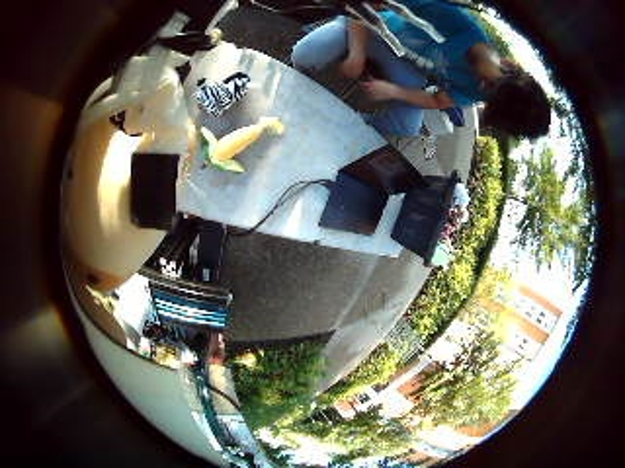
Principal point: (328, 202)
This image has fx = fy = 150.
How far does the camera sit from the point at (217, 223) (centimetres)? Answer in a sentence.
Its depth is about 56.2 cm.

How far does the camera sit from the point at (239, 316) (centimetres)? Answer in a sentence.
Its depth is about 107.5 cm.

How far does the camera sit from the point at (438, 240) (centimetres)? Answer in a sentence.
Its depth is about 57.0 cm.

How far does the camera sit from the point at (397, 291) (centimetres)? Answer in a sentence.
Its depth is about 244.3 cm.

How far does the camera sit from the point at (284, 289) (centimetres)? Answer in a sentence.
Its depth is about 122.2 cm.

